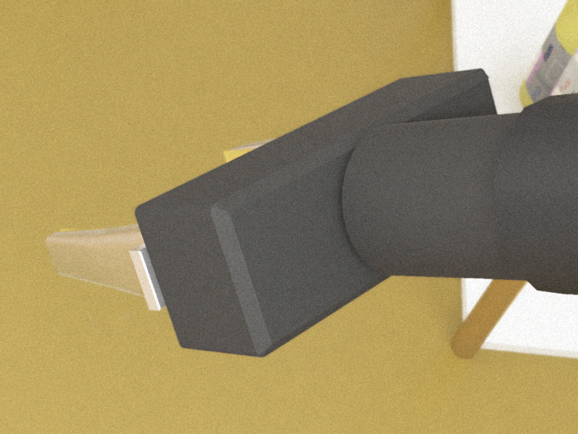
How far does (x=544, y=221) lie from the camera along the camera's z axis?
0.300m

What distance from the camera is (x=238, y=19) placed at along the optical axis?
916mm

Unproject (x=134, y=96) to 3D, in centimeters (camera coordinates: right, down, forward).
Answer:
(-11.0, -8.6, 86.7)

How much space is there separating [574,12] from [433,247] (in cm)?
52.9

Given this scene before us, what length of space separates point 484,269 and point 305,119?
0.556 m

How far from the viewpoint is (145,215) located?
35.7cm

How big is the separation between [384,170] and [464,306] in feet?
1.604

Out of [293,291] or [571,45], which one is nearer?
[293,291]

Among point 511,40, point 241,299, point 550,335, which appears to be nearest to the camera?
point 241,299

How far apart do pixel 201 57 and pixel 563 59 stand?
0.259 metres

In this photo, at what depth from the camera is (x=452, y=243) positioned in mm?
331

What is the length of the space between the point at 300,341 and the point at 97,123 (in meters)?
0.212

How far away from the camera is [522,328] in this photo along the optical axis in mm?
813

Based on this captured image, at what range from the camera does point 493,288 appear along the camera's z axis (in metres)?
0.729

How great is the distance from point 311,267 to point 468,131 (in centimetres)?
6.1

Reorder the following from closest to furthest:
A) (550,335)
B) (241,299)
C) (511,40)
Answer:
(241,299) < (550,335) < (511,40)

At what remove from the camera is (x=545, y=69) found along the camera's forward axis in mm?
862

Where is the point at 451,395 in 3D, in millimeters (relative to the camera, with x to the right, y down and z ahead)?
(106, 116, 792)

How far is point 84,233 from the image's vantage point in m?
0.416

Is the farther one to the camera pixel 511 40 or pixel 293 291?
pixel 511 40

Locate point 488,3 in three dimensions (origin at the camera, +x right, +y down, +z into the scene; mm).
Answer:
(155, -166, 949)

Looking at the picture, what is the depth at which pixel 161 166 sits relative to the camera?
2.764ft
